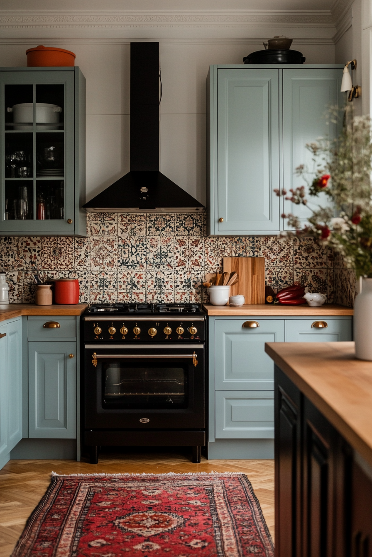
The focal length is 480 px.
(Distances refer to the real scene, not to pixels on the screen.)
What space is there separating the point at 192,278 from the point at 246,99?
1311 millimetres

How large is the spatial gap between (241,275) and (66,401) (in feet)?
4.98

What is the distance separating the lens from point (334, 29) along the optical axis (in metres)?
3.53

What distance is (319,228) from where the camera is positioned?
1.45m

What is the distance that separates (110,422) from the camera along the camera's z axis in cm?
301

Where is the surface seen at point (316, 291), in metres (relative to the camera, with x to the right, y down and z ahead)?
(0.97, 0.10, 3.59)

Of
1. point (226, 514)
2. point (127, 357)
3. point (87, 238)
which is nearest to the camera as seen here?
point (226, 514)

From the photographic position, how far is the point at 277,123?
10.6ft

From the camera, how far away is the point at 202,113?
140 inches

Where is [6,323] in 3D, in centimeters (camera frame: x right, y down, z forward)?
(-103, 26, 276)

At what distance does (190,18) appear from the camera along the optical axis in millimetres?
3500

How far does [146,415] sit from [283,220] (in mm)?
1562

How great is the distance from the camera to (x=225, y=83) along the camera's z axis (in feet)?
10.6

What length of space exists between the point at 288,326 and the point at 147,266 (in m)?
1.16

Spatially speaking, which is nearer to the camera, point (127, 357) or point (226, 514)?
point (226, 514)

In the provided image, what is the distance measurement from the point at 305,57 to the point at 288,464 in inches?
121

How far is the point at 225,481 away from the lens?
2.74 metres

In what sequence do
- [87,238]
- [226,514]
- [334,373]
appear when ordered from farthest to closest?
1. [87,238]
2. [226,514]
3. [334,373]

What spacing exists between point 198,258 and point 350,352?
2.05 m

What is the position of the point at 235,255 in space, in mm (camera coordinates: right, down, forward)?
(369, -170, 3598)

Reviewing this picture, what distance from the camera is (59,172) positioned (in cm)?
328

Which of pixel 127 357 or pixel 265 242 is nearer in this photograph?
pixel 127 357

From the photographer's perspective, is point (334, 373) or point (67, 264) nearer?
point (334, 373)
